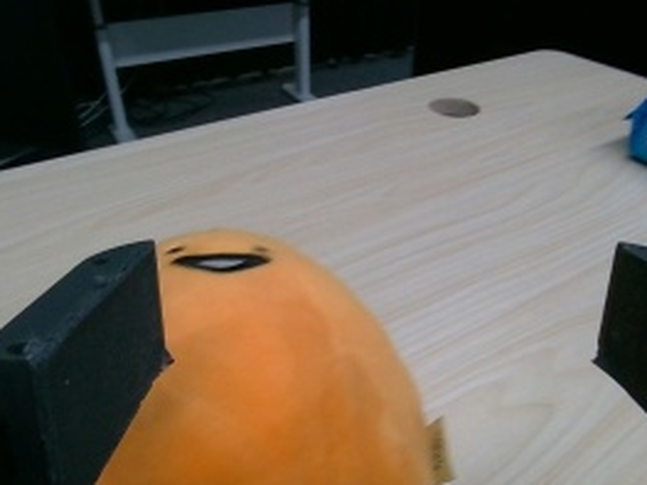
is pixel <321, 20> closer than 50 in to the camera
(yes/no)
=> no
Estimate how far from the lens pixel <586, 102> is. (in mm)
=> approx. 529 mm
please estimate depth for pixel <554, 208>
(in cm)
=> approx. 37.4 cm
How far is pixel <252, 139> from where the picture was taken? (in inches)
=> approx. 18.1 in
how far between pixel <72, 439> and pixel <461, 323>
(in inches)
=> approx. 9.6 in
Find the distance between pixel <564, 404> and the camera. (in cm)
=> approx. 24.3 cm
